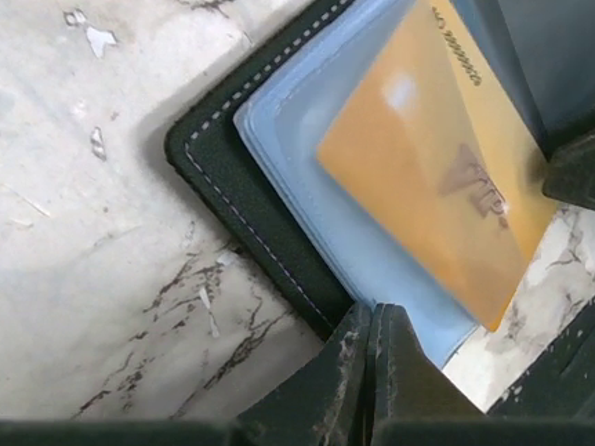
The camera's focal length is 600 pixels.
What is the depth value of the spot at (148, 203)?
~123 mm

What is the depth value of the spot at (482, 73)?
~148 mm

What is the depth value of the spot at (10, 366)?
~115 mm

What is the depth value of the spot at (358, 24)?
~133 mm

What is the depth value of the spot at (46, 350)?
~117 mm

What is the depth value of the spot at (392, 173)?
~139 mm

